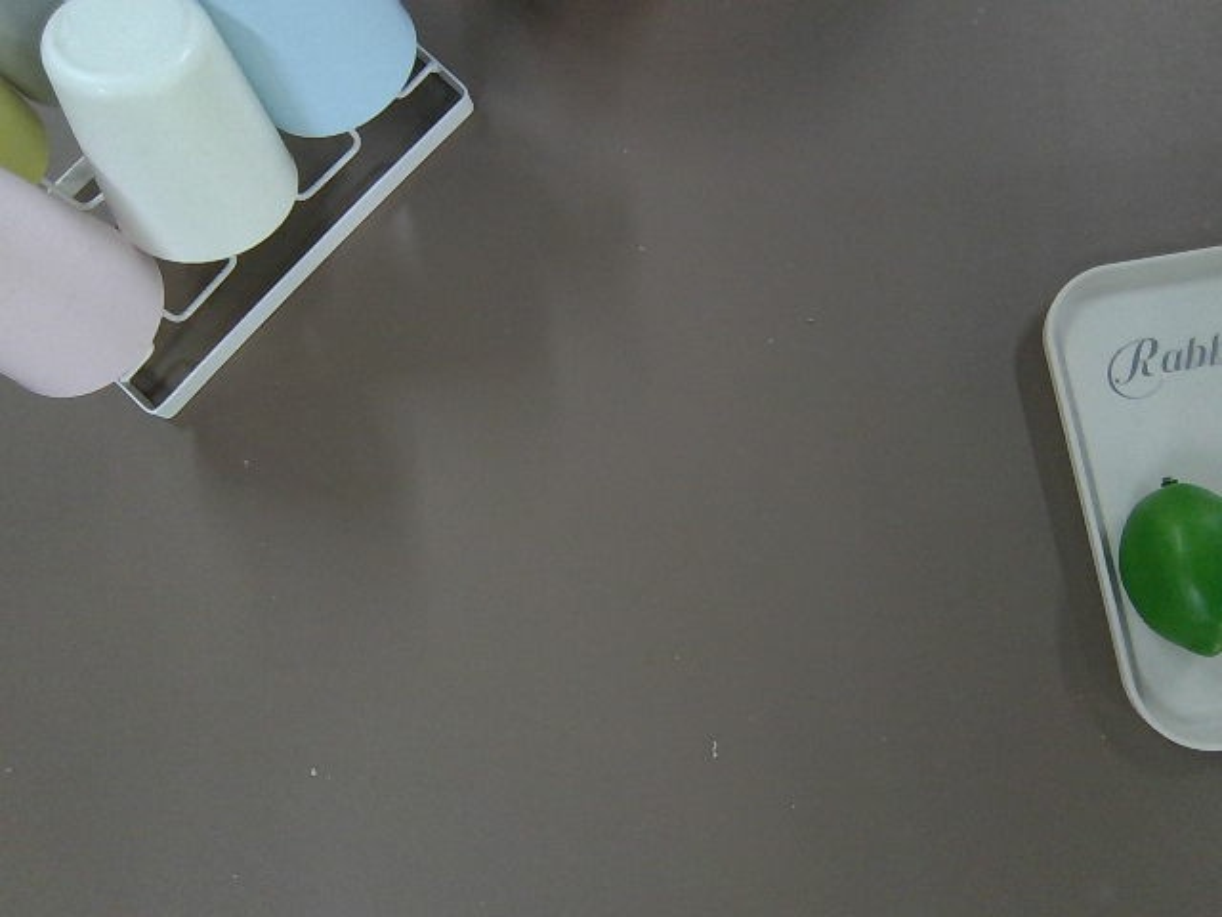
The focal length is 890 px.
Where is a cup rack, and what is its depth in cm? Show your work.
Position in the image: (270, 276)
Edge pixels: (119, 387), (437, 62)
Size in the image = √((437 − 119)² + (387 − 62)²) = 455 px
Real size ≈ 23.2 cm
Depth = focal length × real size / size in the image = 890 × 23.2 / 455 = 45.4 cm
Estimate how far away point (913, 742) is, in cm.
40.0
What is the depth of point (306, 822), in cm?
41.2
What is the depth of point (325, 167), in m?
0.46
